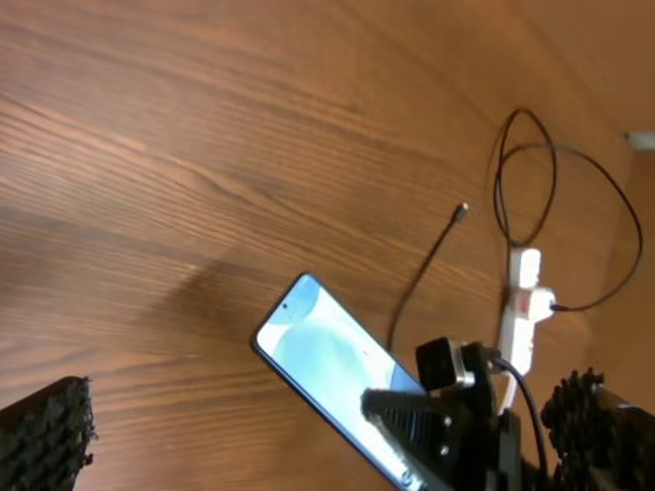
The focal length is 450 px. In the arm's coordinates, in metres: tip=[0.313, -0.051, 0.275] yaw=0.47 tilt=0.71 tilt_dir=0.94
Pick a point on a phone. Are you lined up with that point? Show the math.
Phone: at (313, 343)
Spot straight below the gripper: (65, 240)
Error right in the picture ~ 0.122 m
Error up in the picture ~ -0.062 m
Picture right, in the arm's axes = (cos(yaw), sin(yaw)) = (cos(0.47), sin(0.47)) = (0.892, 0.453)
Picture up, in the arm's axes = (-sin(yaw), cos(yaw)) = (-0.453, 0.892)
Move = error right * picture right + error up * picture up = 0.122 * (0.892, 0.453) + (-0.062) * (-0.453, 0.892) = (0.137, 0.000) m
Goal = tip + move = (0.313, -0.051) + (0.137, 0.000) = (0.450, -0.051) m
Length of the move = sqrt(0.137**2 + 0.000**2) = 0.137 m
Lined up (within 0.02 m)? 0.137 >= 0.02, so no
